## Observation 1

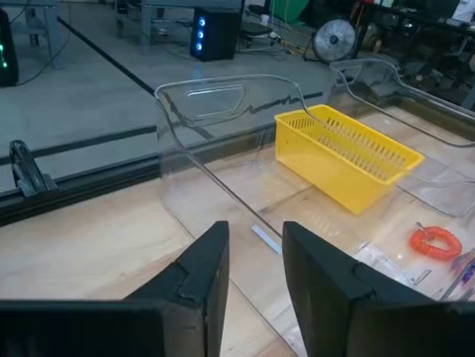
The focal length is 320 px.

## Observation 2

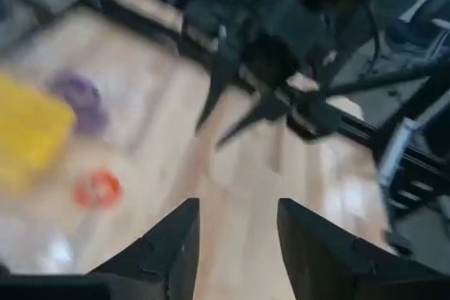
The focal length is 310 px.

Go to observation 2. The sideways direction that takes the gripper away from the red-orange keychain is right.
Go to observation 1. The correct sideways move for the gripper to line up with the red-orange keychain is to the right.
